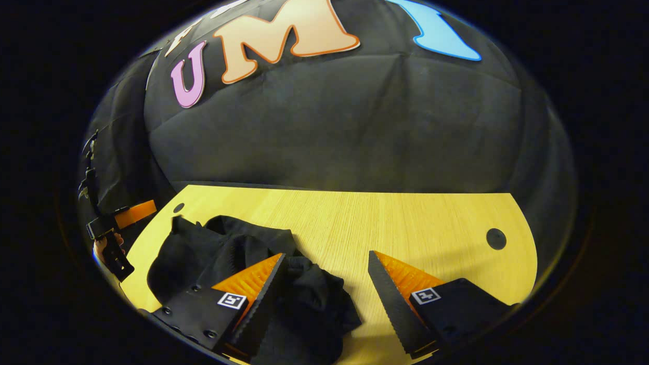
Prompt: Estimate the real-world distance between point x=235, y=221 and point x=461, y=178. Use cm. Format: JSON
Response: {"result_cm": 47.6}

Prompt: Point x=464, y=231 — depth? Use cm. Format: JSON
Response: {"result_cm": 18.8}

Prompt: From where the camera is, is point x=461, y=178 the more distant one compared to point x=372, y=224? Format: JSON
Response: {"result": true}

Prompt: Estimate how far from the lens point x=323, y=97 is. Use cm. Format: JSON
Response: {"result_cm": 30.6}

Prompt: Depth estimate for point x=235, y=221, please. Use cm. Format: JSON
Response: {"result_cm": 28.9}

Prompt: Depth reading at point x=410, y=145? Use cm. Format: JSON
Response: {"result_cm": 30.3}

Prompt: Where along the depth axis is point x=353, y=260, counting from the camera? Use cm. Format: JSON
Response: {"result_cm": 19.7}

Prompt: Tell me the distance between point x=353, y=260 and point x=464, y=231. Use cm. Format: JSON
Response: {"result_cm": 18.1}

